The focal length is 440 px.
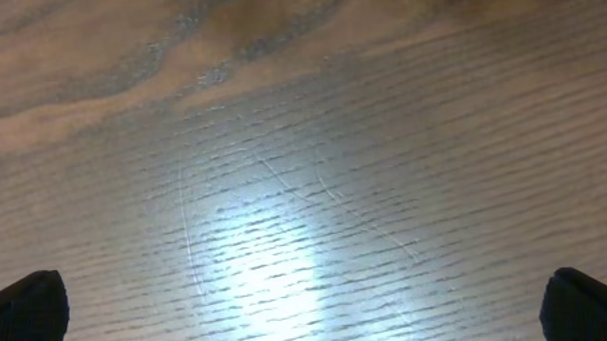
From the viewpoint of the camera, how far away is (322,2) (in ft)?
0.51

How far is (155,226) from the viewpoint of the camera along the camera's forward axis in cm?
19.0

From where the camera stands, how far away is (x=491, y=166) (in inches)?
6.55

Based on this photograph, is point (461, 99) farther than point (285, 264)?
No

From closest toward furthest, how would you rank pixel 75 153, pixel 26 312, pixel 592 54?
pixel 26 312 < pixel 592 54 < pixel 75 153

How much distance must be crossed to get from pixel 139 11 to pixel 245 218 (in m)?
0.09

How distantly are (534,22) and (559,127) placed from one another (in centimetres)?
4.0

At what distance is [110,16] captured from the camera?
164 millimetres

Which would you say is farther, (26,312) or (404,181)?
(404,181)

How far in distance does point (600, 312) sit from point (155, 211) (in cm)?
16.2

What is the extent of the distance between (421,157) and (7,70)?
0.561 ft

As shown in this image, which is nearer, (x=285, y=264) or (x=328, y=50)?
(x=328, y=50)

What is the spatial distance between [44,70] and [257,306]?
0.13m

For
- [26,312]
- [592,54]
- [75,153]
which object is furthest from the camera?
[75,153]

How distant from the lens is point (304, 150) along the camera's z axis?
0.566ft

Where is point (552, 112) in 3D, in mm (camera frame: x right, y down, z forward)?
(92, -21, 158)

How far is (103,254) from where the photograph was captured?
198mm

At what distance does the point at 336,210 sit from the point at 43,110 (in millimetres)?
128

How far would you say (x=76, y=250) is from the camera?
198mm

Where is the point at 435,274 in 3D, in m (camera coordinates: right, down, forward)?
(0.055, 0.044, 0.183)

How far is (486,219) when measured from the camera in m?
0.17

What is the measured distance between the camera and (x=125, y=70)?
0.17 meters

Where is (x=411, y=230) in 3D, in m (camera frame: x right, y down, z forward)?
(0.044, 0.024, 0.178)
